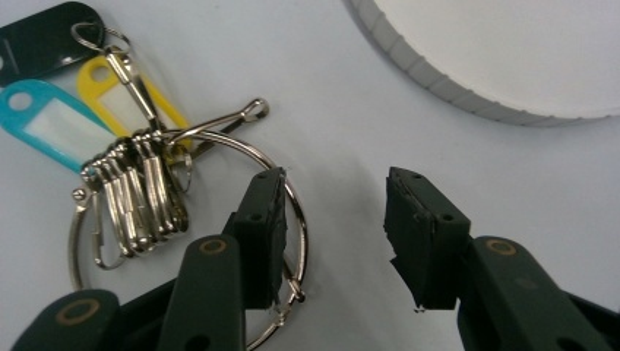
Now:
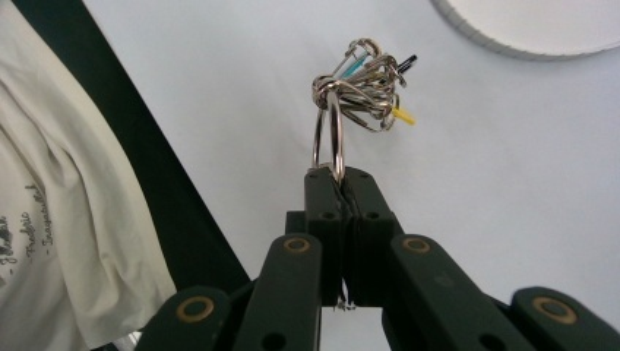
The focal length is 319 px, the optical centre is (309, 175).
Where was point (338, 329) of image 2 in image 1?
out of view
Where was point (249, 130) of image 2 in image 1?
[34, 259]
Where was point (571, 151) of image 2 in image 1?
[599, 267]
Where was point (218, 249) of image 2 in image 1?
out of view
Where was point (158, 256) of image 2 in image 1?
out of view
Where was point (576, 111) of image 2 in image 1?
[598, 204]
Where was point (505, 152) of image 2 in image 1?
hidden
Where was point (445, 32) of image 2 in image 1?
[388, 79]
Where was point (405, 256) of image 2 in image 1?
on the gripper
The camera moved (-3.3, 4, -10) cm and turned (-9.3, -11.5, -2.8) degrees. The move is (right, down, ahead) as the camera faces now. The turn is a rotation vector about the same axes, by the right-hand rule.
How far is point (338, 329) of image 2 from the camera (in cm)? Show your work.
Match in image 1: out of view, so can't triangulate
Depth by eye ~ 25.9 cm
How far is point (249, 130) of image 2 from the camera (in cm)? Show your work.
Match in image 1: (34, 259)
Lens distortion: small
With the camera's turn undone = (34, 259) rotated by (9.3, 11.5, 2.8) degrees = (133, 188)
Disparity in x = 133 - 249 = -116 px
Pixels from centre = 133 - 309 = -176 px
Depth = (focal length * move right - pixels from centre * move ahead) / disparity = (319 * (-3.3) - (-176) * (-10)) / (-116) = (-1052.7 - 1760) / (-116) = -2812.7 / (-116) = 24.2 cm
